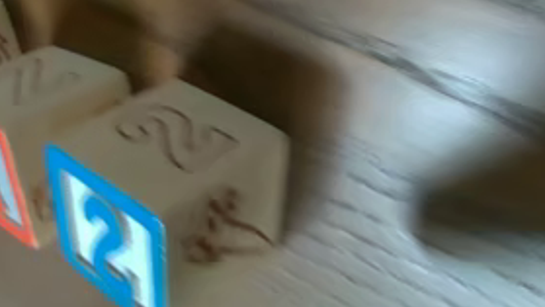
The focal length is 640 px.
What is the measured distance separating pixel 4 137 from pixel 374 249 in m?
0.069

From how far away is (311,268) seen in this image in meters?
0.121

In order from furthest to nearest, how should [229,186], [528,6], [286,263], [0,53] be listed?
[0,53] → [286,263] → [229,186] → [528,6]

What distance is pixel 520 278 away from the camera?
9.1cm

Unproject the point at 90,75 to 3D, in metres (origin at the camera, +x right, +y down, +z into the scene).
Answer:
(-0.037, -0.016, 0.129)

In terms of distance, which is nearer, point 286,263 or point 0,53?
point 286,263

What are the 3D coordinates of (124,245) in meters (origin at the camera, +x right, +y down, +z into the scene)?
(-0.023, 0.014, 0.098)

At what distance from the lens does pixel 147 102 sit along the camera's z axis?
114 millimetres

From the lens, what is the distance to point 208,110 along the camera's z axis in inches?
4.39

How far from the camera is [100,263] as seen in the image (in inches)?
4.17

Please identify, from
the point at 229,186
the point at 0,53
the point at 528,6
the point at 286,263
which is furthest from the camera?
the point at 0,53

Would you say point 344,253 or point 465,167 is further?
point 344,253

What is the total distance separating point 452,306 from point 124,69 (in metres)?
0.079

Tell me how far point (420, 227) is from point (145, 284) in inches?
1.72

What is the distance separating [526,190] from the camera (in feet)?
0.276

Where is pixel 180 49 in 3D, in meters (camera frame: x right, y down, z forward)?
(-0.017, -0.019, 0.117)

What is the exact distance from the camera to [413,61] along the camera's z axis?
0.284 feet

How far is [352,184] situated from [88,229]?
4.4cm

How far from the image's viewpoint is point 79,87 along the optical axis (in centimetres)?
12.6

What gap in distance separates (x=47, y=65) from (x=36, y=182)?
2.8 centimetres

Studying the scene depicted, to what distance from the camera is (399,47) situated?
87 mm
